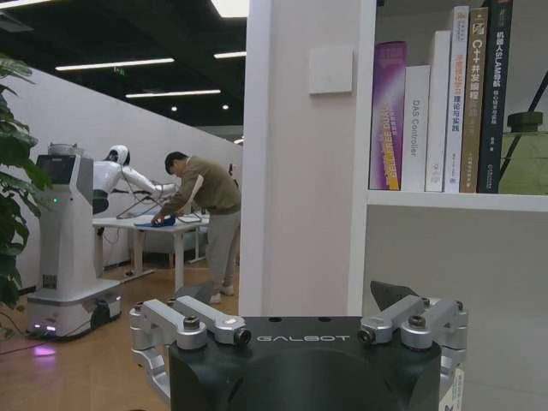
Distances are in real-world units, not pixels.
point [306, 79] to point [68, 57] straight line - 7.60 m
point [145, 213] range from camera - 3.80 m
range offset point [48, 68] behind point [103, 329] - 3.94 m
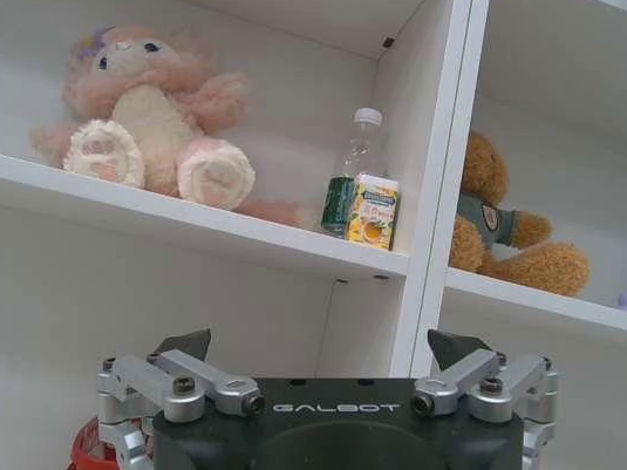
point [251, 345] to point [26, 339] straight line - 0.27 m
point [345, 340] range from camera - 0.54 m
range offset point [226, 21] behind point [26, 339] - 0.11 m
